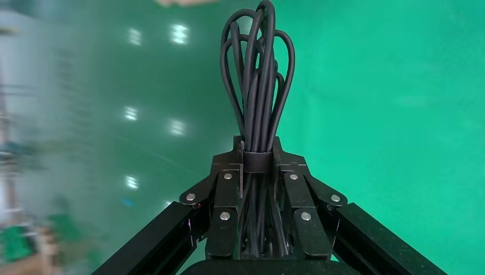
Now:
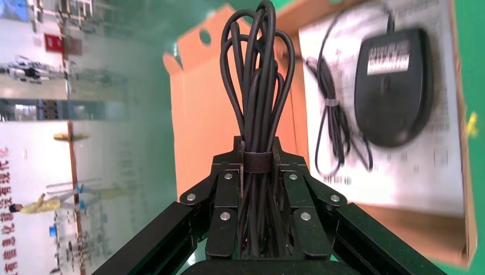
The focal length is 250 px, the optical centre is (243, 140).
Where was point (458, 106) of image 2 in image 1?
out of view
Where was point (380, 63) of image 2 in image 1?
out of view
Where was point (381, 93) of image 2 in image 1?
out of view
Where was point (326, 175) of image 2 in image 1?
out of view
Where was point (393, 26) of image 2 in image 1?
out of view
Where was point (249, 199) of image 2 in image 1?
moved
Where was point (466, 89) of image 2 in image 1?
out of view
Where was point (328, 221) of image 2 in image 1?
on the gripper
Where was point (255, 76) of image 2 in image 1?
moved
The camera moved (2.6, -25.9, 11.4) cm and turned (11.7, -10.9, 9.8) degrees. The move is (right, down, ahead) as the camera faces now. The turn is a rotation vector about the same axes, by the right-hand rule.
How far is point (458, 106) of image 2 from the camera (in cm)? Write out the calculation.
Same point in image 1: out of view, so can't triangulate
Depth ≈ 19.7 cm
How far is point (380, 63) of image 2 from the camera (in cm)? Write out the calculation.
Same point in image 1: out of view, so can't triangulate
Depth ≈ 23.0 cm
